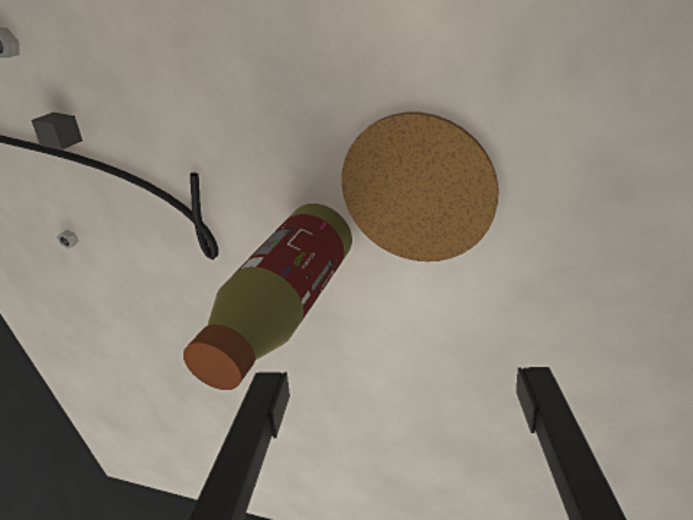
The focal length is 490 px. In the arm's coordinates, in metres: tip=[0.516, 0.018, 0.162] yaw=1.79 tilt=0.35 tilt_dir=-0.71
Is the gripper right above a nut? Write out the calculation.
Nut: pixel (2, 42)
Spot straight below the gripper: (471, 194)
Gap right in the picture ≈ -0.298 m
Gap up in the picture ≈ 0.071 m
Picture right, in the arm's axes = (cos(yaw), sin(yaw)) = (cos(1.79), sin(1.79)) = (-0.217, 0.976)
Picture up, in the arm's axes = (-sin(yaw), cos(yaw)) = (-0.976, -0.217)
Move = gap right × picture right + gap up × picture up = -0.298 × (-0.217, 0.976) + 0.071 × (-0.976, -0.217) = (-0.005, -0.306) m
Goal = tip + move = (0.516, 0.018) + (-0.005, -0.306) = (0.511, -0.288) m
Length of the move = √((-0.005)² + (-0.306)²) = 0.306 m
Lined up (within 0.02 m)? 0.306 ≥ 0.02, so no
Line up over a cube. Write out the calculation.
Cube: pixel (57, 130)
Spot straight below the gripper: (471, 194)
Gap right in the picture ≈ -0.272 m
Gap up in the picture ≈ 0.020 m
Picture right, in the arm's axes = (cos(yaw), sin(yaw)) = (cos(1.79), sin(1.79)) = (-0.217, 0.976)
Picture up, in the arm's axes = (-sin(yaw), cos(yaw)) = (-0.976, -0.217)
Move = gap right × picture right + gap up × picture up = -0.272 × (-0.217, 0.976) + 0.020 × (-0.976, -0.217) = (0.040, -0.270) m
Goal = tip + move = (0.516, 0.018) + (0.040, -0.270) = (0.556, -0.252) m
Length of the move = √(0.040² + (-0.270)²) = 0.273 m
Lined up before the move (within 0.02 m)? 0.273 ≥ 0.02, so no
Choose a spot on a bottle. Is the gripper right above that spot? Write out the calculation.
Bottle: pixel (269, 295)
Spot straight below the gripper: (471, 194)
Gap right in the picture ≈ -0.085 m
Gap up in the picture ≈ -0.025 m
Picture right, in the arm's axes = (cos(yaw), sin(yaw)) = (cos(1.79), sin(1.79)) = (-0.217, 0.976)
Picture up, in the arm's axes = (-sin(yaw), cos(yaw)) = (-0.976, -0.217)
Move = gap right × picture right + gap up × picture up = -0.085 × (-0.217, 0.976) + (-0.025) × (-0.976, -0.217) = (0.043, -0.078) m
Goal = tip + move = (0.516, 0.018) + (0.043, -0.078) = (0.559, -0.060) m
Length of the move = √(0.043² + (-0.078)²) = 0.089 m
Lined up (within 0.02 m)? 0.089 ≥ 0.02, so no
